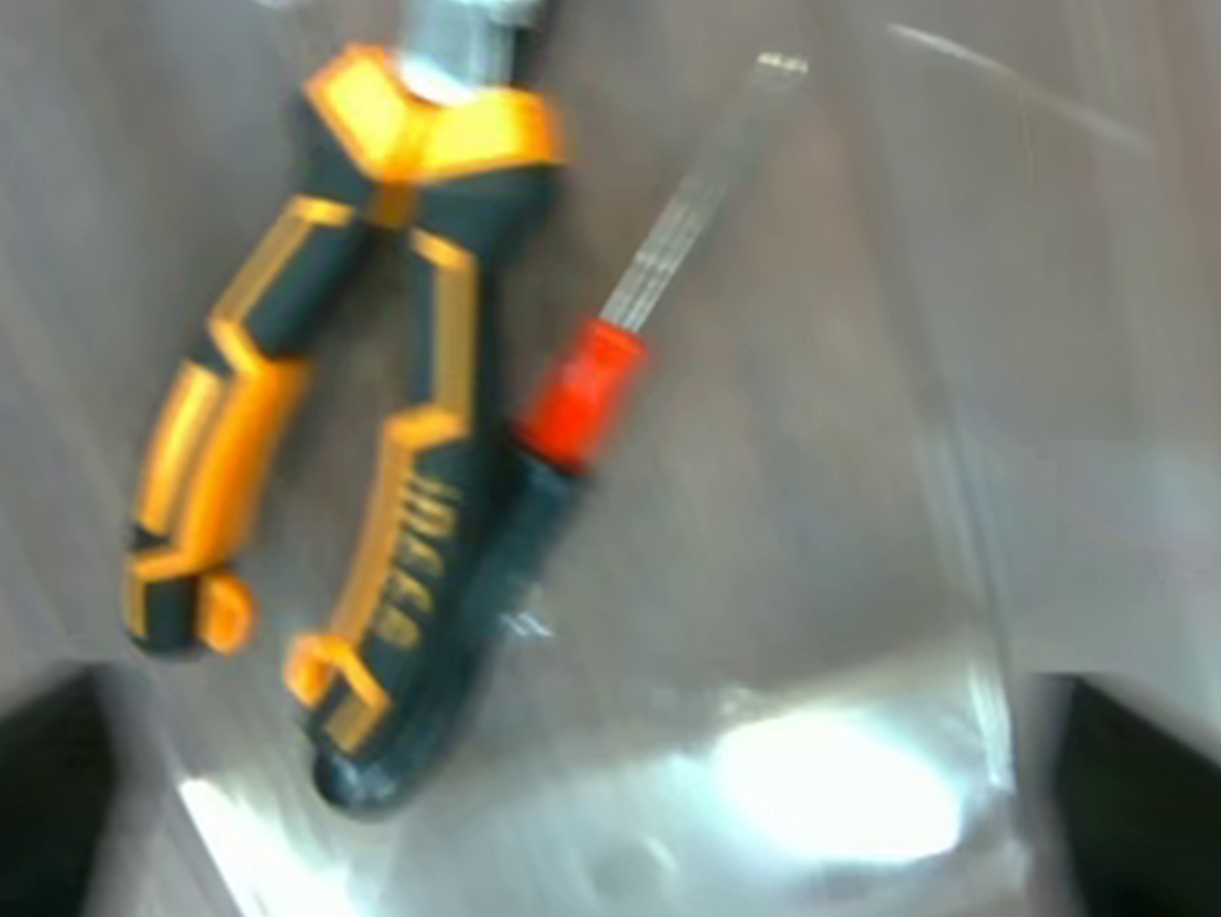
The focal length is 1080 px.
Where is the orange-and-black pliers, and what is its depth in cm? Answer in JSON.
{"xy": [431, 137], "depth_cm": 15.7}
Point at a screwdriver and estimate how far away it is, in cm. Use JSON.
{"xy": [577, 408], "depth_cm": 18.3}
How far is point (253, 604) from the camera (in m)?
0.199
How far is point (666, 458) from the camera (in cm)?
18.9
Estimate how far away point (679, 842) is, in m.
0.211
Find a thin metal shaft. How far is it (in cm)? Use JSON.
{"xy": [723, 163], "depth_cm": 17.4}
